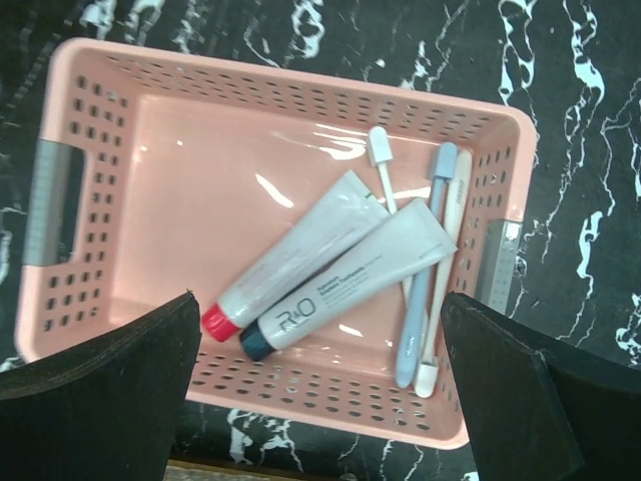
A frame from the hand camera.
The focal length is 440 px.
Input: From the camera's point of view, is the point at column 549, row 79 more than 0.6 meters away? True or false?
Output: False
